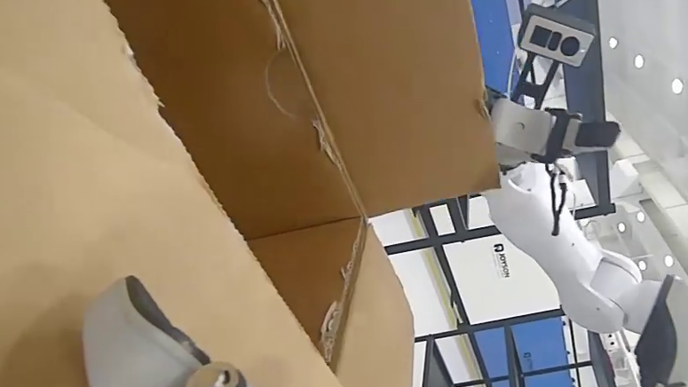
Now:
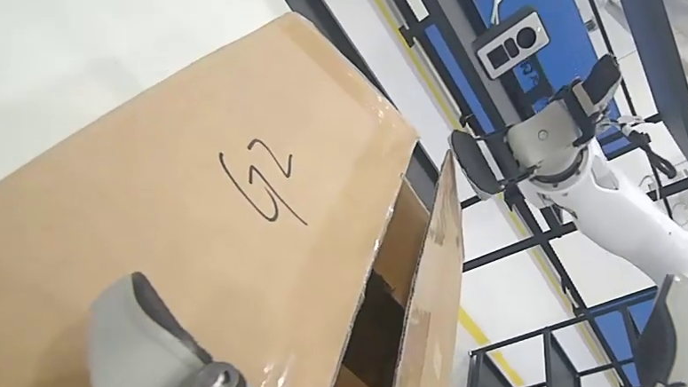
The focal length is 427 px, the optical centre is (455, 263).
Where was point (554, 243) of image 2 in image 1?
[448, 250]
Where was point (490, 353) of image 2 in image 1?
hidden
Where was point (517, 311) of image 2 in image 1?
hidden
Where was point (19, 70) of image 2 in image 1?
out of view
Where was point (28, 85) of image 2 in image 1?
out of view
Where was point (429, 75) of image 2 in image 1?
hidden
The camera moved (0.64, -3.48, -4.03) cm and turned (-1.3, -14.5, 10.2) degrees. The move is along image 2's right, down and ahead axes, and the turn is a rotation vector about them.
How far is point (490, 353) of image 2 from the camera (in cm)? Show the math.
Same point in image 1: hidden, so can't triangulate
Depth: about 217.4 cm
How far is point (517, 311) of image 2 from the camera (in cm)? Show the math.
Same point in image 1: hidden, so can't triangulate
Depth: about 271.4 cm
